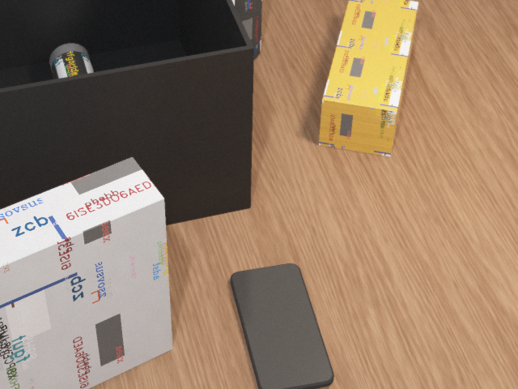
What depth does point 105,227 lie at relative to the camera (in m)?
0.958

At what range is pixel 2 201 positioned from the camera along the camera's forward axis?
3.755 ft

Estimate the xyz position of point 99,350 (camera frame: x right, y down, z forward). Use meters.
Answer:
(-0.145, 0.142, 1.064)

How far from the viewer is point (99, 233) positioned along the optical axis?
959 mm

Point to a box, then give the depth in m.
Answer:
[368, 76], 1.304 m

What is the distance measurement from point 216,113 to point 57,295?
0.868 ft

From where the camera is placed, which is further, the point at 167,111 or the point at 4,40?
the point at 4,40

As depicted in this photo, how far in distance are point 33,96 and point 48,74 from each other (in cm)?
34.3

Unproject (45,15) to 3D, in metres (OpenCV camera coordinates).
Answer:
(-0.249, -0.208, 1.365)

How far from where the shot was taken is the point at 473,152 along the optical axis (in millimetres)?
1324

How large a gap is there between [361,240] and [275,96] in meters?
0.241

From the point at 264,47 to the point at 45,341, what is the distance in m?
0.566

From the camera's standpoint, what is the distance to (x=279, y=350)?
1119 millimetres

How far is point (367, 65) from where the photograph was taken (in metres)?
1.317

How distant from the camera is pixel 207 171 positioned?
1.198 metres

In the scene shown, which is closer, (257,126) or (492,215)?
(492,215)

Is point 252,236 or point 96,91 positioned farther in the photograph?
point 252,236

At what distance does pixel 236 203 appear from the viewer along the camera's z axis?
4.086 feet
